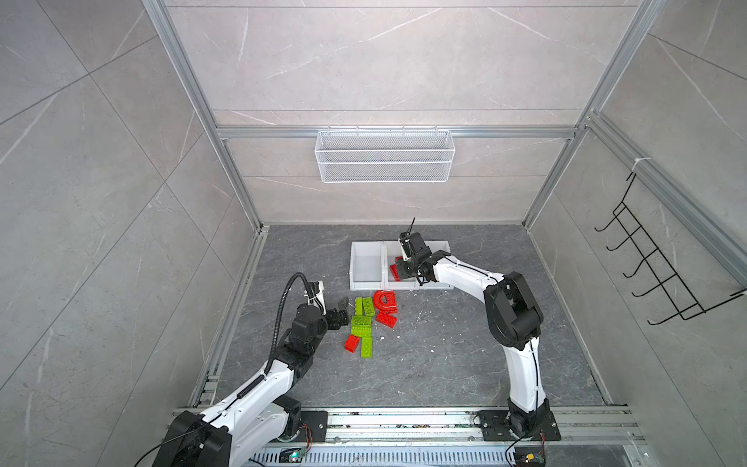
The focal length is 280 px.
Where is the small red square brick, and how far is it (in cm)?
(350, 344), 88.8 cm
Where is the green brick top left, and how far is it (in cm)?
(358, 301), 96.2 cm
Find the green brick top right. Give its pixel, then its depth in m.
(367, 303), 0.972 m
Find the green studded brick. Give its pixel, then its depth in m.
(358, 330), 0.917 m
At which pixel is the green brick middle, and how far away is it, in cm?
(356, 320), 93.1 cm
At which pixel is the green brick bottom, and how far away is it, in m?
(366, 343), 0.892 m
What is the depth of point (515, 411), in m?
0.67
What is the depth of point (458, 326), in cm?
93.6
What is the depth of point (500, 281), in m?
0.58
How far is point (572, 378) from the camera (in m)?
0.83
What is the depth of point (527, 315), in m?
0.57
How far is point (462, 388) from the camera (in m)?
0.81
